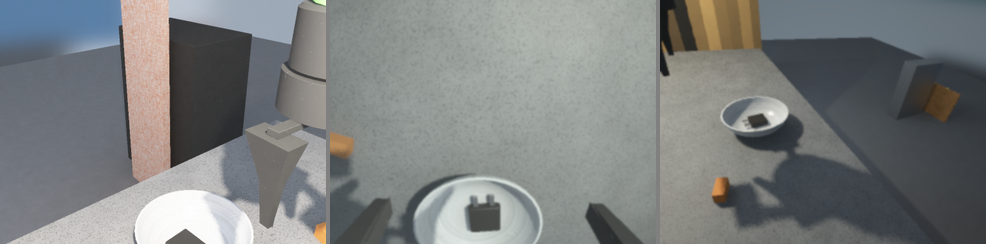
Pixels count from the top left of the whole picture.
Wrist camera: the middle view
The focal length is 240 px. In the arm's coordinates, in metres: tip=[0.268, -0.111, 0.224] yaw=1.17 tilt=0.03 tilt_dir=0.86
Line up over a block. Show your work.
Block: pixel (337, 145)
Going straight down, the gripper lands at: (477, 109)
Offset right in the picture ≈ -0.176 m
Offset up in the picture ≈ -0.041 m
Picture right, in the arm's axes = (cos(yaw), sin(yaw)) = (cos(1.17), sin(1.17)) = (0.390, 0.921)
Picture up, in the arm's axes = (-sin(yaw), cos(yaw)) = (-0.921, 0.390)
Move = offset right · picture right + offset up · picture up = -0.176 · (0.390, 0.921) + (-0.041) · (-0.921, 0.390) = (-0.031, -0.178) m
New position = tip + move = (0.268, -0.111) + (-0.031, -0.178) = (0.237, -0.289) m
Distance to move = √((-0.031)² + (-0.178)²) = 0.181 m
Lined up already (within 0.02 m)? 0.181 ≥ 0.02, so no
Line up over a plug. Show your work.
Plug: pixel (484, 215)
Going straight down, the gripper lands at: (477, 109)
Offset right in the picture ≈ 0.014 m
Offset up in the picture ≈ -0.142 m
Picture right, in the arm's axes = (cos(yaw), sin(yaw)) = (cos(1.17), sin(1.17)) = (0.390, 0.921)
Picture up, in the arm's axes = (-sin(yaw), cos(yaw)) = (-0.921, 0.390)
Move = offset right · picture right + offset up · picture up = 0.014 · (0.390, 0.921) + (-0.142) · (-0.921, 0.390) = (0.136, -0.042) m
New position = tip + move = (0.268, -0.111) + (0.136, -0.042) = (0.404, -0.153) m
Distance to move = √(0.136² + (-0.042)²) = 0.142 m
Lined up already (within 0.02 m)? 0.142 ≥ 0.02, so no
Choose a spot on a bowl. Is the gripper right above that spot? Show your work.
Bowl: pixel (452, 226)
Going straight down, the gripper lands at: (477, 109)
Offset right in the picture ≈ -0.031 m
Offset up in the picture ≈ -0.175 m
Picture right, in the arm's axes = (cos(yaw), sin(yaw)) = (cos(1.17), sin(1.17)) = (0.390, 0.921)
Picture up, in the arm's axes = (-sin(yaw), cos(yaw)) = (-0.921, 0.390)
Move = offset right · picture right + offset up · picture up = -0.031 · (0.390, 0.921) + (-0.175) · (-0.921, 0.390) = (0.149, -0.097) m
New position = tip + move = (0.268, -0.111) + (0.149, -0.097) = (0.417, -0.208) m
Distance to move = √(0.149² + (-0.097)²) = 0.178 m
Lined up (within 0.02 m)? 0.178 ≥ 0.02, so no
